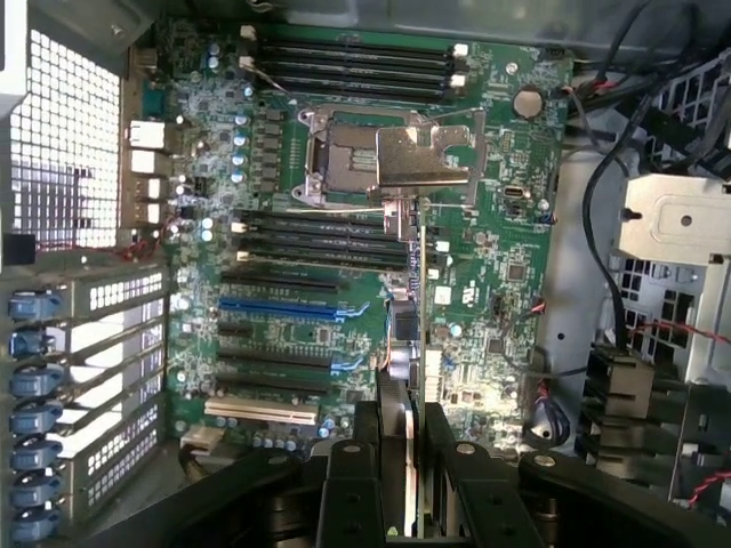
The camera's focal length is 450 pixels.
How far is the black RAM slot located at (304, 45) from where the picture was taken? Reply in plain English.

Close to 318 millimetres.

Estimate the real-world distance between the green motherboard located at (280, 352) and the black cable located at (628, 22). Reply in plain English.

That's roughly 315 millimetres.

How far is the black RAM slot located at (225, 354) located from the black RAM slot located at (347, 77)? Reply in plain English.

It comes to 224 millimetres.

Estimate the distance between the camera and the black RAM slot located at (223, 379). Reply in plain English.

Estimated at 345 millimetres.

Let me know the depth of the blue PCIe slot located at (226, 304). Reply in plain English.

Close to 338 millimetres.

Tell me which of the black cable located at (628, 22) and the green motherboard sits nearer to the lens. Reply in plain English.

That would be the black cable.

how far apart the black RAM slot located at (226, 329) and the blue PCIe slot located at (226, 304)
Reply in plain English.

It's about 20 millimetres.

